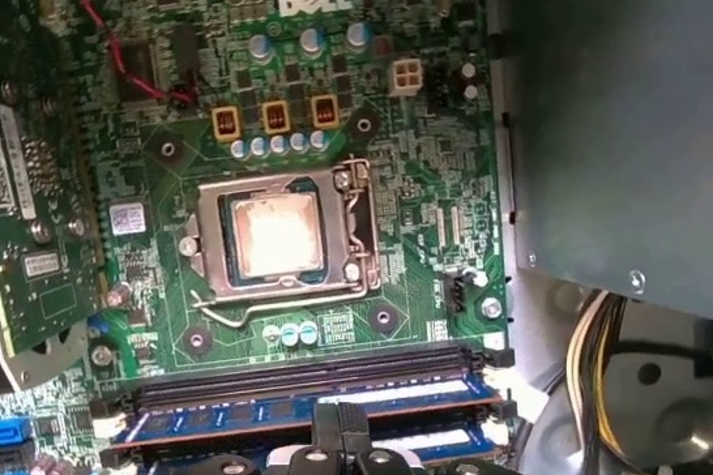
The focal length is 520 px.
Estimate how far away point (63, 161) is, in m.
0.17
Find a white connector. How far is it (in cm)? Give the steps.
Pixel: (406, 71)
Endpoints: (406, 59), (406, 95)
Size in the image = 95 - 59 = 36 px
Physical size ≈ 1.2 cm
Distance = focal length * physical size / size in the image = 520 * 1.2 / 36 = 17.3 cm
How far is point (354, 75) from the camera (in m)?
0.19
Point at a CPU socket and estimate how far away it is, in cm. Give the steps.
Pixel: (285, 234)
Endpoints: (188, 260), (375, 230)
Size in the image = sqrt((375 - 188)^2 + (260 - 230)^2) = 189 px
Physical size ≈ 7.3 cm
Distance = focal length * physical size / size in the image = 520 * 7.3 / 189 = 20.1 cm
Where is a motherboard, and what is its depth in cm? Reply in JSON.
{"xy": [226, 165], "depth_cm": 19.8}
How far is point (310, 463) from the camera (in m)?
0.12
